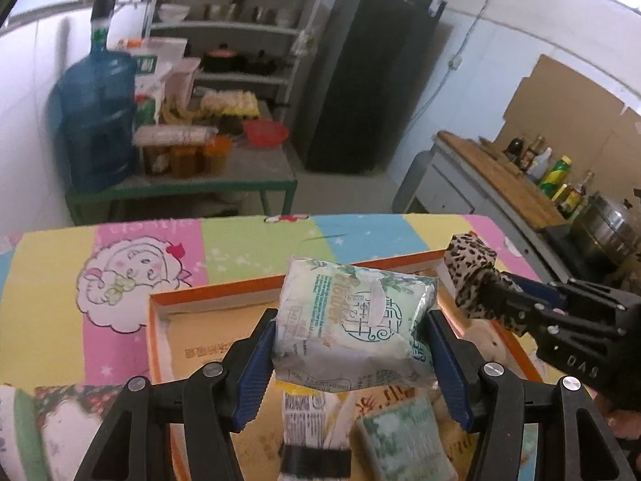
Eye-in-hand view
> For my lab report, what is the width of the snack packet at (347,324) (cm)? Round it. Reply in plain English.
6 centimetres, roughly.
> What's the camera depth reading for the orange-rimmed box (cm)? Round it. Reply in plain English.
Looks like 18 centimetres.
